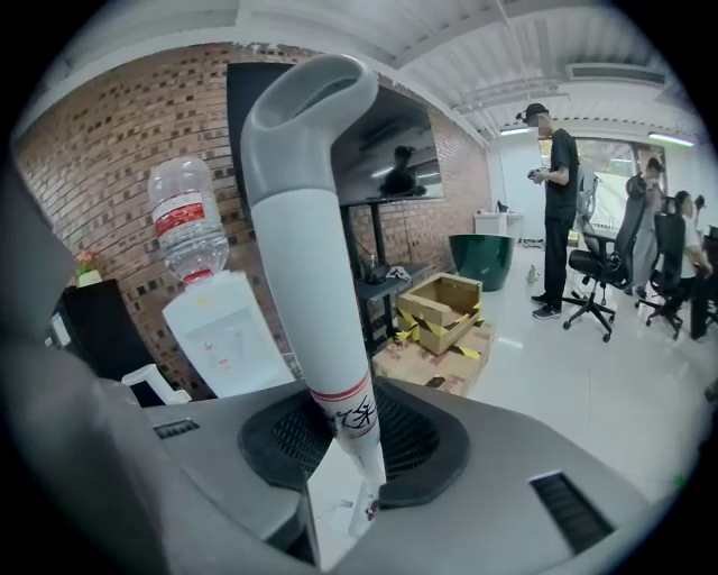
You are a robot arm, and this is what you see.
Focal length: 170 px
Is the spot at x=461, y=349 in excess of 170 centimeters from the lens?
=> nope
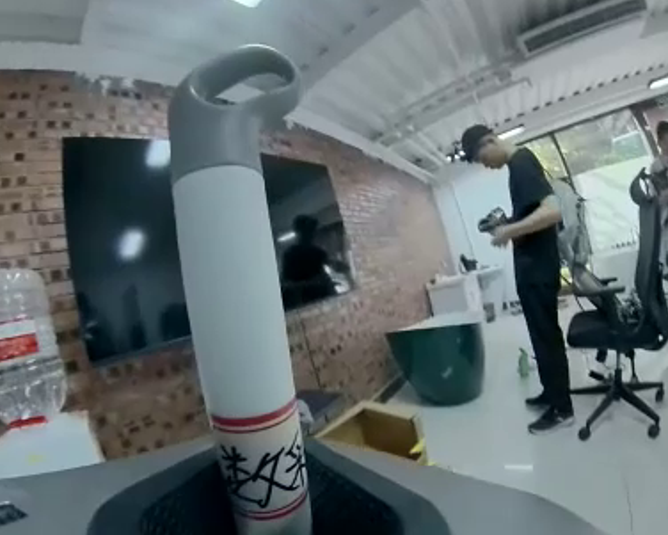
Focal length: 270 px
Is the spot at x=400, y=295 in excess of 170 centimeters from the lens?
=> yep
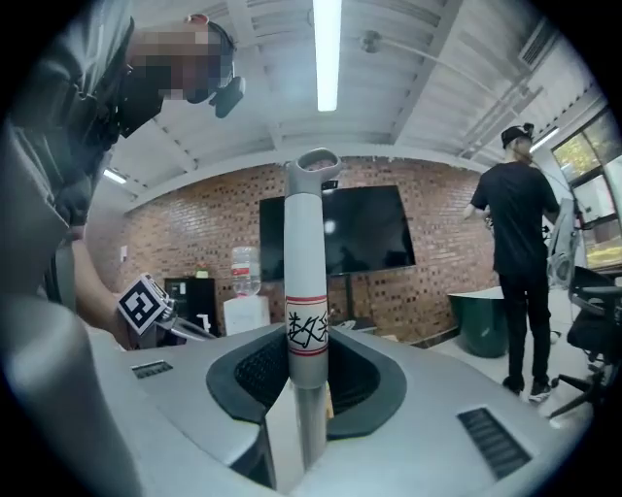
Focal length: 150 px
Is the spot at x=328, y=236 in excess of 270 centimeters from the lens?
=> nope
